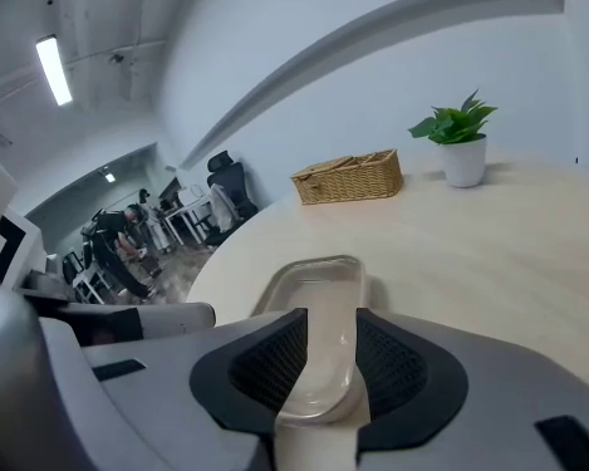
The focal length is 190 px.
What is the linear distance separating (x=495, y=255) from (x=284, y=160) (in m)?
1.711

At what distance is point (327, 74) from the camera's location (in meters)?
0.965

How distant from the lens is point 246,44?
1034 millimetres

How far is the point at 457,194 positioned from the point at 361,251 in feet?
0.761

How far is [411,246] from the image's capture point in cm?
23.6

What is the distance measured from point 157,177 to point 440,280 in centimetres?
573.6

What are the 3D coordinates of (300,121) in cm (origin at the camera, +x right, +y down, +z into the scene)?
(2.2, -87.1, 130.8)

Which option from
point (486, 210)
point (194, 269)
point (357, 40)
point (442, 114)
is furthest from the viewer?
point (194, 269)

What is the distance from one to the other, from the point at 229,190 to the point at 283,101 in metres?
1.108

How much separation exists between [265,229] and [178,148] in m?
3.271

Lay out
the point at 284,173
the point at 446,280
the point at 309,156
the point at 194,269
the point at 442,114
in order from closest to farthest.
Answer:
the point at 446,280 → the point at 442,114 → the point at 309,156 → the point at 284,173 → the point at 194,269

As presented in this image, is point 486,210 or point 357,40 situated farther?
point 357,40

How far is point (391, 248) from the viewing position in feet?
0.836

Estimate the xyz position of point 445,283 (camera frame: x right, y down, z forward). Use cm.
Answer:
(16.0, 5.7, 16.5)

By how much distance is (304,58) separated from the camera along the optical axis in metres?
0.938

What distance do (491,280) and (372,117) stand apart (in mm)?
1159

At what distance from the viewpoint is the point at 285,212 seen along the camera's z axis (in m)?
0.603

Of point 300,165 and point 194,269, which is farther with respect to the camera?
point 194,269

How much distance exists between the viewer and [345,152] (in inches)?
48.10

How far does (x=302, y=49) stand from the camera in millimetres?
838

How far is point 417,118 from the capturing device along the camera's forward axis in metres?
0.787

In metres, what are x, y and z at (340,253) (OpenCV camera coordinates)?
(0.075, 0.030, 0.304)
